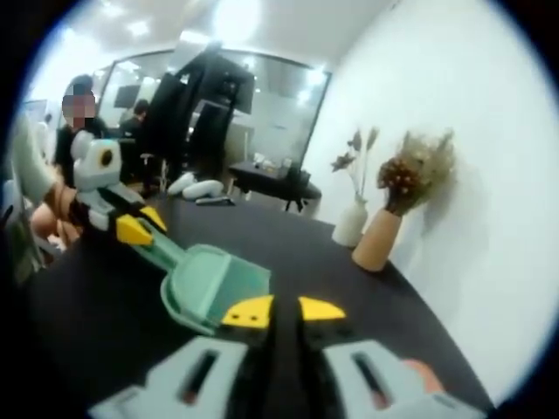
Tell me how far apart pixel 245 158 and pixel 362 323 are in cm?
244.9

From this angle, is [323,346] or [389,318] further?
[389,318]

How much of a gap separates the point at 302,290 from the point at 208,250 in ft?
0.496

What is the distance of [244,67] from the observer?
3.054 feet

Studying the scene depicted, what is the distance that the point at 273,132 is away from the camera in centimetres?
229.4

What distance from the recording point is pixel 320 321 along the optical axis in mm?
81

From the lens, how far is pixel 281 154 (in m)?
2.384

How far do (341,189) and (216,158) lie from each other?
0.757m

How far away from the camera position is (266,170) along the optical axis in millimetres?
1487

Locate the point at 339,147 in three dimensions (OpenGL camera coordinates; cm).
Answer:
(36.4, 44.4, -119.7)

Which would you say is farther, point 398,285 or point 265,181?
point 265,181

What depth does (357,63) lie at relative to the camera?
1104 mm

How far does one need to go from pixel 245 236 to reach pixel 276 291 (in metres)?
0.158

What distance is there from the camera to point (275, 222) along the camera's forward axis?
0.500 metres

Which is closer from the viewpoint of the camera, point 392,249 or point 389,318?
point 389,318

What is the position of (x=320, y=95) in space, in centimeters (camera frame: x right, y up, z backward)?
(46.0, 157.2, -212.7)

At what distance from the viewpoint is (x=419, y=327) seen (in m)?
0.208
